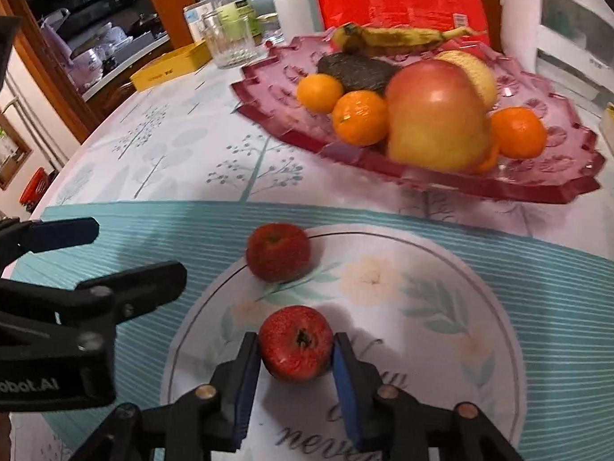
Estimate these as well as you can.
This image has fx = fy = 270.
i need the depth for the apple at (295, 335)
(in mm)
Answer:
It's roughly 104 millimetres from the lens.
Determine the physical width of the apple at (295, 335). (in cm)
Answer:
About 3.0 centimetres across.
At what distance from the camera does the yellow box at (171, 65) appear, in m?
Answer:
It's roughly 0.395 metres from the lens.
